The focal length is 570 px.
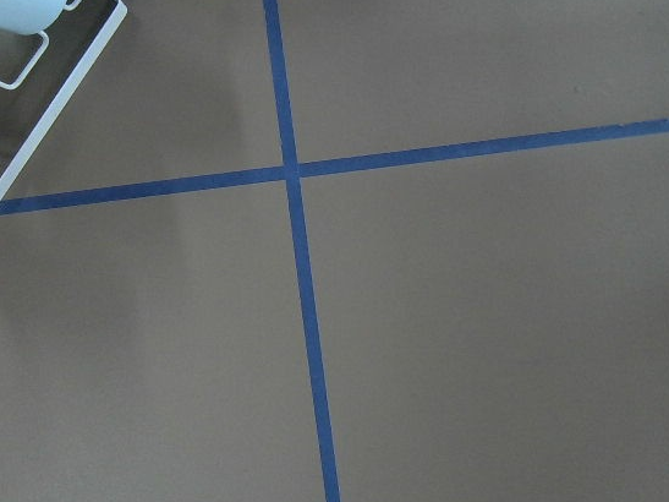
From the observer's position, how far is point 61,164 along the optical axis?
39.6cm

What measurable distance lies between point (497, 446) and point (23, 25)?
15.50 inches

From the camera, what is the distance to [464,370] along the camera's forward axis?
399 millimetres

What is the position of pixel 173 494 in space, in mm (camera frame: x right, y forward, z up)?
(-112, 393, -169)

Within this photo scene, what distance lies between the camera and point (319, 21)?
0.401 meters

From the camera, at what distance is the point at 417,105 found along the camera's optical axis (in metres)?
0.402

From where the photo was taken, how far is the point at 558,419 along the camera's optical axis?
1.312 ft

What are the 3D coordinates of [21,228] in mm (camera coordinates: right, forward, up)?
(-217, 394, 16)

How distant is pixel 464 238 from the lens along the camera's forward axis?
401 millimetres

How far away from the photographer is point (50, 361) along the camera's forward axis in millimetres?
393

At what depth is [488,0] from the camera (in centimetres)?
40.4

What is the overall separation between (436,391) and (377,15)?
26.7 cm

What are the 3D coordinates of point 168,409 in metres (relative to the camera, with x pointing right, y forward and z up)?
(-0.116, 0.394, -0.110)

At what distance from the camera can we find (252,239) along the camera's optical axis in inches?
15.66

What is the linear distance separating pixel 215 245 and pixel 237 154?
65 mm

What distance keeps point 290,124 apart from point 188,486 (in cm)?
26.2

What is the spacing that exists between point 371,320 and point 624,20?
10.93 inches

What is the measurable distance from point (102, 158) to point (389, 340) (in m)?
0.237
